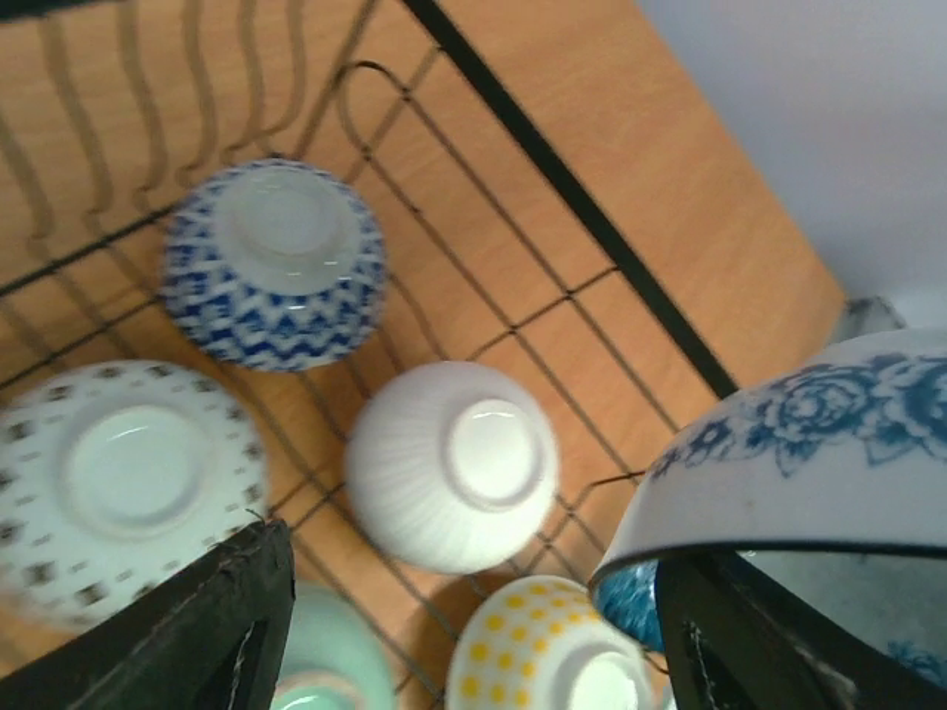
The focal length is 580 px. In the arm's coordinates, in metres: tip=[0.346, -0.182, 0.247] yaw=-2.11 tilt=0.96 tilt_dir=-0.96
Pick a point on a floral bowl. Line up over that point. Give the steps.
Floral bowl: pixel (814, 472)
Going straight down, the gripper lands at: (231, 573)
Error right in the image ≈ 0.024 m
Error up in the image ≈ 0.009 m
Image right, in the arm's axes = (cos(yaw), sin(yaw)) = (cos(-2.11), sin(-2.11)) = (-0.513, -0.858)
Image up, in the arm's axes = (-sin(yaw), cos(yaw)) = (0.858, -0.513)
Move = error right · image right + error up · image up = 0.024 · (-0.513, -0.858) + 0.009 · (0.858, -0.513) = (-0.005, -0.025) m
Goal = tip + move = (0.346, -0.182) + (-0.005, -0.025) = (0.341, -0.207) m
Distance to move = √((-0.005)² + (-0.025)²) = 0.025 m
Lined up already (within 0.02 m)? 0.025 ≥ 0.02, so no
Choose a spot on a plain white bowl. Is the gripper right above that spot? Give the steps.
Plain white bowl: pixel (452, 454)
Going straight down, the gripper lands at: (231, 573)
Error right in the image ≈ 0.076 m
Error up in the image ≈ 0.052 m
Image right, in the arm's axes = (cos(yaw), sin(yaw)) = (cos(-2.11), sin(-2.11)) = (-0.513, -0.858)
Image up, in the arm's axes = (-sin(yaw), cos(yaw)) = (0.858, -0.513)
Move = error right · image right + error up · image up = 0.076 · (-0.513, -0.858) + 0.052 · (0.858, -0.513) = (0.006, -0.092) m
Goal = tip + move = (0.346, -0.182) + (0.006, -0.092) = (0.352, -0.274) m
Distance to move = √(0.006² + (-0.092)²) = 0.092 m
Lined up (within 0.02 m)? 0.092 ≥ 0.02, so no
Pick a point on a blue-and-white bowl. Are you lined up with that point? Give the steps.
Blue-and-white bowl: pixel (274, 258)
Going straight down, the gripper lands at: (231, 573)
Error right in the image ≈ -0.016 m (as if seen from straight overhead; perspective puts the point's pixel right of the landing spot)
Error up in the image ≈ 0.130 m
Image right, in the arm's axes = (cos(yaw), sin(yaw)) = (cos(-2.11), sin(-2.11)) = (-0.513, -0.858)
Image up, in the arm's axes = (-sin(yaw), cos(yaw)) = (0.858, -0.513)
Move = error right · image right + error up · image up = -0.016 · (-0.513, -0.858) + 0.130 · (0.858, -0.513) = (0.120, -0.053) m
Goal = tip + move = (0.346, -0.182) + (0.120, -0.053) = (0.466, -0.235) m
Distance to move = √(0.120² + (-0.053)²) = 0.131 m
Lined up (within 0.02 m)? 0.131 ≥ 0.02, so no
